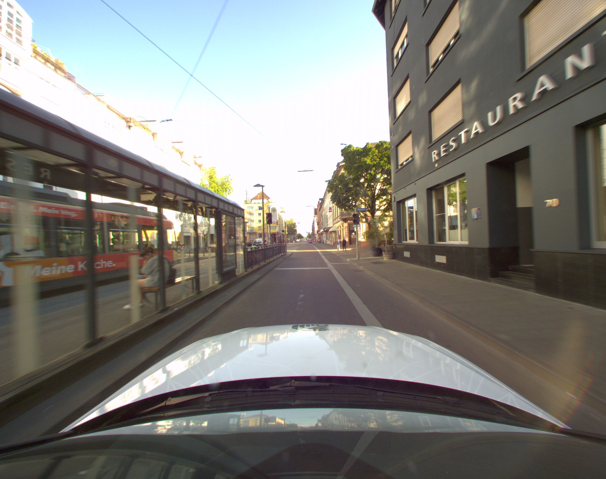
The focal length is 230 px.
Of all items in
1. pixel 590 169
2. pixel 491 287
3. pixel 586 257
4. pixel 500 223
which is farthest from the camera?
pixel 500 223

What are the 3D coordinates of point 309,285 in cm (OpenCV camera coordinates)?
(9, 150, 730)

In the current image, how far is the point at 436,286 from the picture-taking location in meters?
6.26

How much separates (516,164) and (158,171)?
9.08 meters

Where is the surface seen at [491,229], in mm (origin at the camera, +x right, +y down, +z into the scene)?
(5254, -246, 6470)

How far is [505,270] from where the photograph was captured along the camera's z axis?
6302 mm

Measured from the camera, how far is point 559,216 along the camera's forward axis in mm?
4624

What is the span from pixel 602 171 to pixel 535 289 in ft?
9.57

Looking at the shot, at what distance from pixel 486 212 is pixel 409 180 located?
5235mm

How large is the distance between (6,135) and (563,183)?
8208mm

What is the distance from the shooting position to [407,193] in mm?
11467

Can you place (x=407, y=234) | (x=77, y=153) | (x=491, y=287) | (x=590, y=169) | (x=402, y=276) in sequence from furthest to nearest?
1. (x=407, y=234)
2. (x=402, y=276)
3. (x=491, y=287)
4. (x=590, y=169)
5. (x=77, y=153)

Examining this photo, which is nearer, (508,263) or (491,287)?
(491,287)

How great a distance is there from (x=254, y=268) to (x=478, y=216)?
8250 millimetres

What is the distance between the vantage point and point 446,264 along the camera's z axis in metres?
8.49

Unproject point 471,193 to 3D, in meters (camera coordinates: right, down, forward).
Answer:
(5.13, -1.39, 7.08)

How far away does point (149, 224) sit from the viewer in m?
11.3

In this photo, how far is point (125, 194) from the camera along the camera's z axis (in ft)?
16.5

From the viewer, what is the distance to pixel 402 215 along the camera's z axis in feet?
42.8

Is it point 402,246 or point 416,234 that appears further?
point 402,246

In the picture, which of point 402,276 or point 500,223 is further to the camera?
point 402,276

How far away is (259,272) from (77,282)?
615 cm

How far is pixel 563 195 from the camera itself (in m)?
4.49
